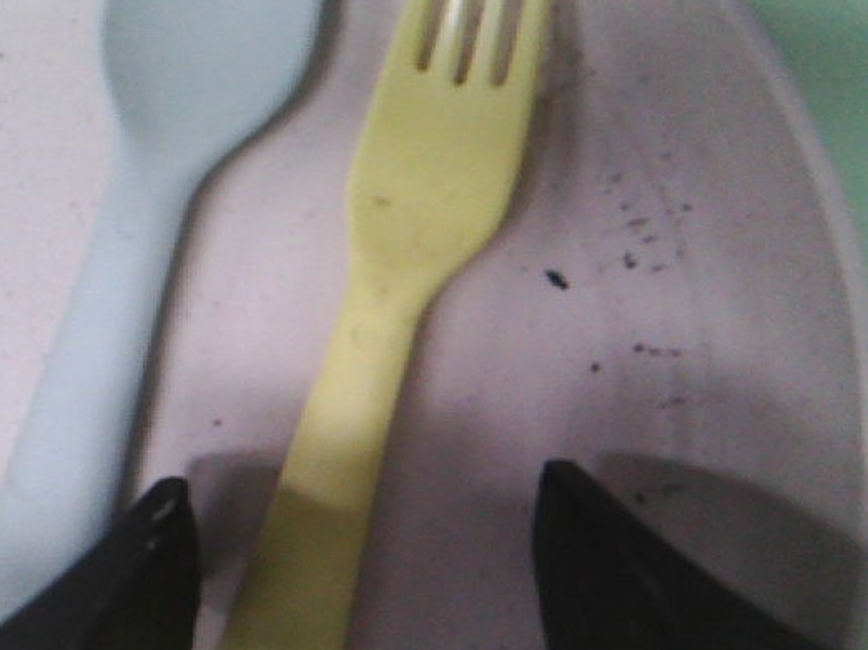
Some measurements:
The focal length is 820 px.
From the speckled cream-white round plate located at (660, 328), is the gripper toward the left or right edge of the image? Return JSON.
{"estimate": "left"}

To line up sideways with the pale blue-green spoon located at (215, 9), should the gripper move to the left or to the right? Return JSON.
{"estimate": "left"}

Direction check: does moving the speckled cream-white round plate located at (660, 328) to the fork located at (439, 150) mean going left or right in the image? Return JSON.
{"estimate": "left"}

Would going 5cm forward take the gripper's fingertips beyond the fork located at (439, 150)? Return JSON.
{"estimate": true}

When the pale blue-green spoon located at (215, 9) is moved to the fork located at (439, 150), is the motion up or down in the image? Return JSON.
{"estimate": "down"}

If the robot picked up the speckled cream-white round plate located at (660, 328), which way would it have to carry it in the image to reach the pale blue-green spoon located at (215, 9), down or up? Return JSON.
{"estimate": "up"}

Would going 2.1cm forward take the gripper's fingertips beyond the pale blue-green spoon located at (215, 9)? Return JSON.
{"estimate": false}

